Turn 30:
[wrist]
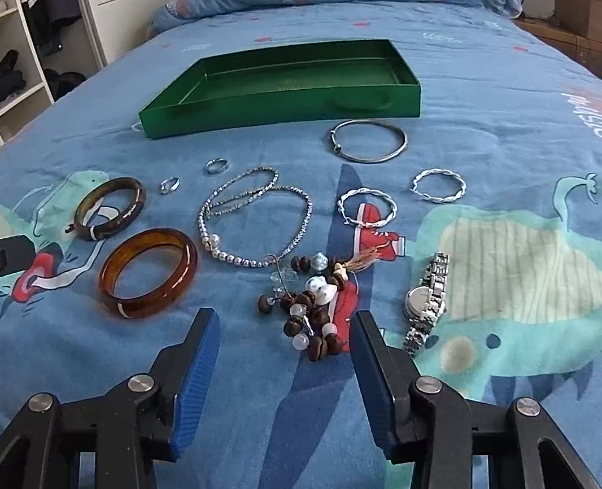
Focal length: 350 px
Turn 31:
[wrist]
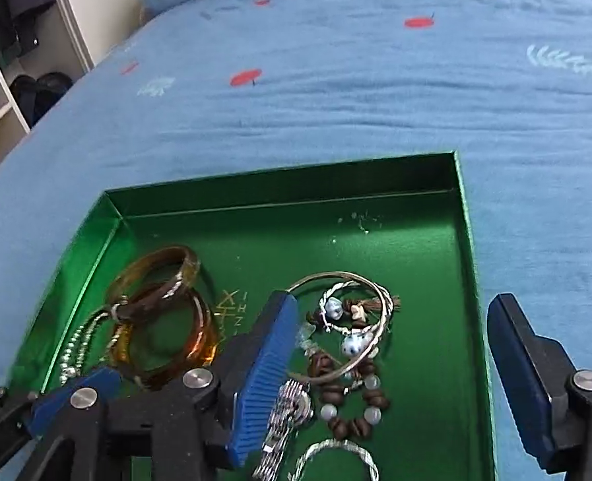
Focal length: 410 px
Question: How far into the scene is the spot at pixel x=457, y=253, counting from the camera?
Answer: 8.9 inches.

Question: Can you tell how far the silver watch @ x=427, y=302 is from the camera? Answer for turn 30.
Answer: 7.0 inches.

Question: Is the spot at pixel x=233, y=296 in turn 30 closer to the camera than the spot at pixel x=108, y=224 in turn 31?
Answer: Yes.

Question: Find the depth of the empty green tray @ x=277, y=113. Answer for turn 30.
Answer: 12.9 inches.

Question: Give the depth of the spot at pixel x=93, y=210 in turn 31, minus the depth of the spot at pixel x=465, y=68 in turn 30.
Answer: -4.1 inches.

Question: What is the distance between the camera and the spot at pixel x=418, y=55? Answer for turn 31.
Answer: 16.5 inches.

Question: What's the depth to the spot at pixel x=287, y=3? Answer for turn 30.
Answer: 44.6 inches.

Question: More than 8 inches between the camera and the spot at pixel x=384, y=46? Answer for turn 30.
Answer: Yes.

